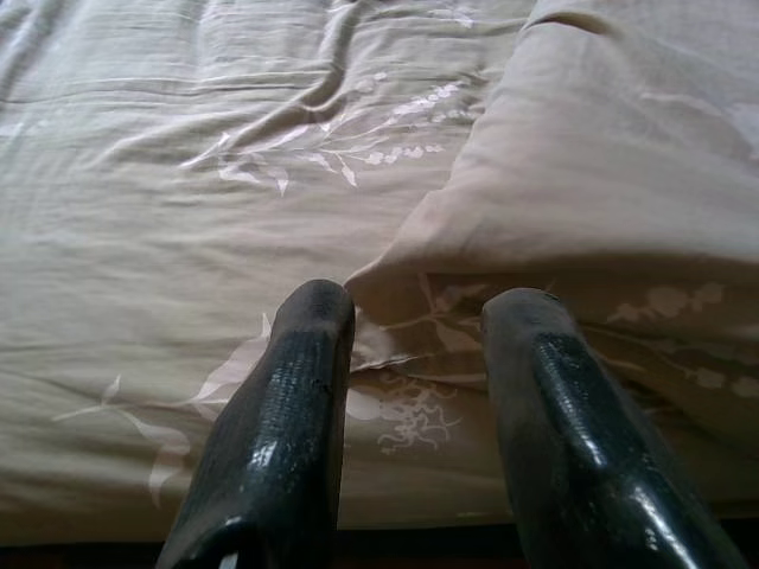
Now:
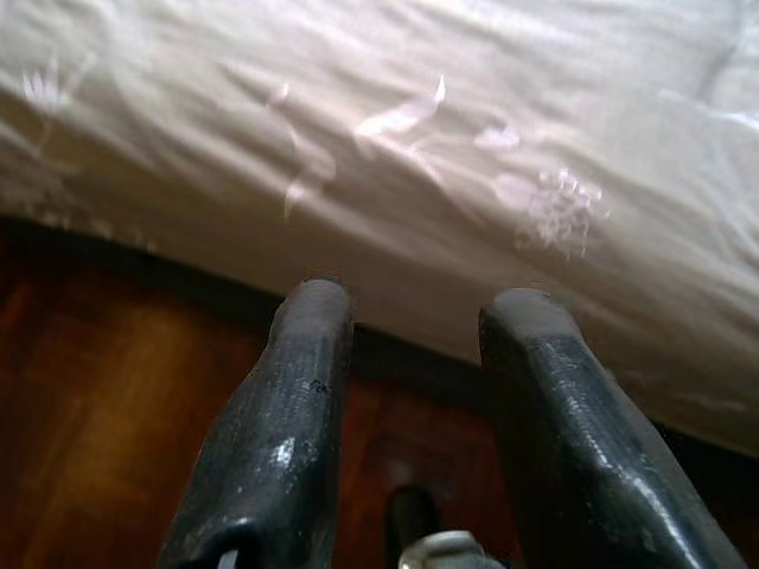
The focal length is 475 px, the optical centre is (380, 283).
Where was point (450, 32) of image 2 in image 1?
[262, 263]
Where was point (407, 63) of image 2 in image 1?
[230, 309]
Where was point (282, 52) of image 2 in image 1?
[110, 340]
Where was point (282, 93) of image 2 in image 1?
[119, 383]
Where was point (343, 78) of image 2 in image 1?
[173, 347]
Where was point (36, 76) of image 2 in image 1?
out of view
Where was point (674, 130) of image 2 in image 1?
hidden
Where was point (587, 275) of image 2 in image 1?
[462, 453]
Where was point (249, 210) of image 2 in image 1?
[120, 507]
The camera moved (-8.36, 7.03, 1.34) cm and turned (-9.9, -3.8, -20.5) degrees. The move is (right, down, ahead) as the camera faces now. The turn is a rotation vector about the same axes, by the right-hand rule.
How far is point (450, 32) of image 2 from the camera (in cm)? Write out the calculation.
Same point in image 1: (262, 263)
Lens distortion: small
With the camera's turn undone = (262, 263) rotated by (9.9, 3.8, 20.5) degrees = (321, 146)
Disparity in x = 321 - 450 = -129 px
Pixels from centre = 321 - 380 = -59 px
Depth = (focal length * move right - pixels from centre * move ahead) / disparity = (475 * (-8.36) - (-59) * 1.34) / (-129) = (-3971 - (-79.06)) / (-129) = -3891.94 / (-129) = 30.2 cm
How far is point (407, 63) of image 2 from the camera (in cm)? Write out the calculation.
Same point in image 1: (230, 309)
Lens distortion: small
With the camera's turn undone = (230, 309) rotated by (9.9, 3.8, 20.5) degrees = (276, 180)
Disparity in x = 276 - 407 = -131 px
Pixels from centre = 276 - 380 = -104 px
Depth = (focal length * move right - pixels from centre * move ahead) / disparity = (475 * (-8.36) - (-104) * 1.34) / (-131) = (-3971 - (-139.36)) / (-131) = -3831.64 / (-131) = 29.2 cm
